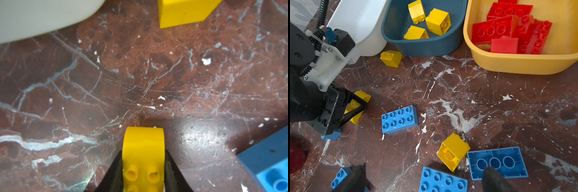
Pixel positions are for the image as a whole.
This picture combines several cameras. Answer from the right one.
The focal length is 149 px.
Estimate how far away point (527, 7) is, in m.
0.245
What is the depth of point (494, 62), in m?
0.216
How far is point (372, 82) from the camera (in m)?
0.342
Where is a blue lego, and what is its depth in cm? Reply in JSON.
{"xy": [443, 187], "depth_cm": 20.2}
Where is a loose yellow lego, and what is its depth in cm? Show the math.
Location: (453, 151)
Opposite edges: (443, 162), (462, 140)
Apparent size = √((462 - 443)² + (162 - 140)²) = 29 px
Physical size ≈ 4.2 cm
Distance from the camera = focal length × physical size / apparent size = 149 × 4.2 / 29 = 21.6 cm
